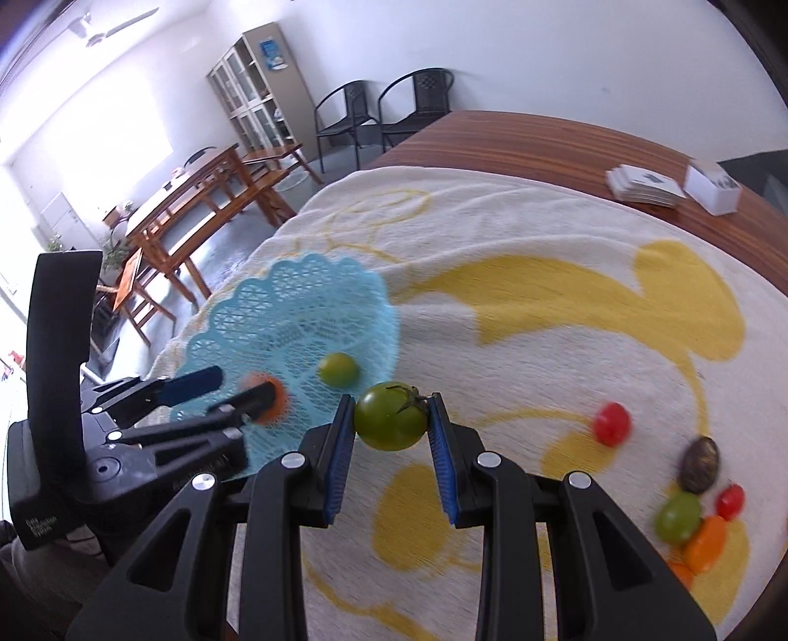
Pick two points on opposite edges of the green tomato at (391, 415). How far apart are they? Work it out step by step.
Physical span ~ 2.7 cm
Edge pixels: (391, 381), (391, 451)
Apparent span = 451 - 381 = 70 px
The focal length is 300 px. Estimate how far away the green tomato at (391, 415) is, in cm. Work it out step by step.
Distance = focal length * physical span / apparent span = 300 * 2.7 / 70 = 11.6 cm
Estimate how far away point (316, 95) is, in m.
2.513
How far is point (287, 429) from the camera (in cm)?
22.7
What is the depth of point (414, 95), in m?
1.772
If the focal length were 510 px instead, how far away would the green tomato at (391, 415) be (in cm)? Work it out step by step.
Distance = focal length * physical span / apparent span = 510 * 2.7 / 70 = 19.7 cm
